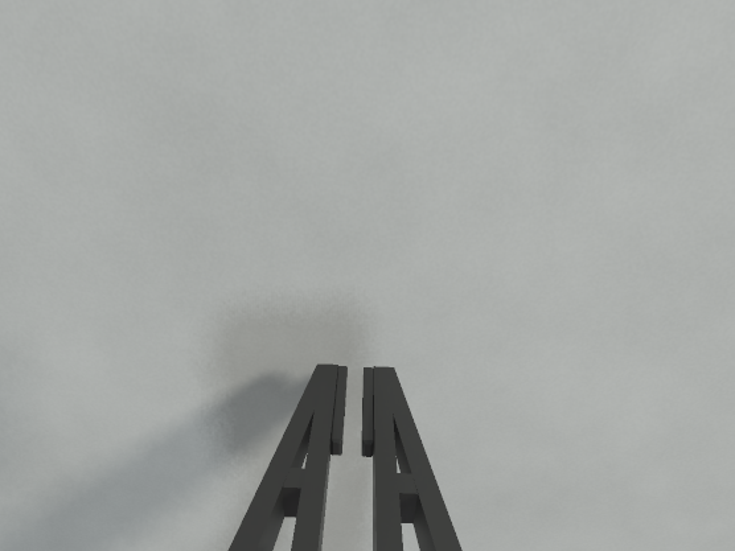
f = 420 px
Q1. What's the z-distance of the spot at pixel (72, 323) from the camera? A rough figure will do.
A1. From the lens, the spot at pixel (72, 323) is about 10 centimetres away.

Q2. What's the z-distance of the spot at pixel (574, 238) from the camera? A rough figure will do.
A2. From the lens, the spot at pixel (574, 238) is about 9 centimetres away.

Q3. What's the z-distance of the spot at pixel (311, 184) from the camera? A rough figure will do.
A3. From the lens, the spot at pixel (311, 184) is about 9 centimetres away.

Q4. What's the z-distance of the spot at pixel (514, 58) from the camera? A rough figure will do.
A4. From the lens, the spot at pixel (514, 58) is about 8 centimetres away.

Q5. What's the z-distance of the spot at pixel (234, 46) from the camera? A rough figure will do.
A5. From the lens, the spot at pixel (234, 46) is about 8 centimetres away.

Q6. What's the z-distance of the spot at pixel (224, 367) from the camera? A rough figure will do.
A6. From the lens, the spot at pixel (224, 367) is about 11 centimetres away.

